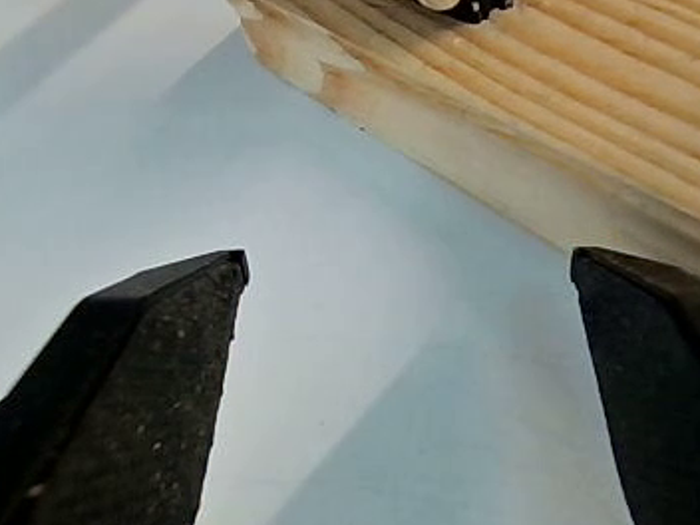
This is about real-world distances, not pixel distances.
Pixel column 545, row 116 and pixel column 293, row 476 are 7.9 cm apart.
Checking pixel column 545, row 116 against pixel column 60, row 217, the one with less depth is pixel column 545, row 116.
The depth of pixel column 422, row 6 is 12.3 cm.
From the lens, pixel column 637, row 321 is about 7.4 cm away.
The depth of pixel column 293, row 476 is 11.4 cm.
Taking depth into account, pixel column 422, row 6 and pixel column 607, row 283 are 7.2 cm apart.
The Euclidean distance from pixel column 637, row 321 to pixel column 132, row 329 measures 6.0 cm.
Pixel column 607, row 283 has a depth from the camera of 8.4 cm.
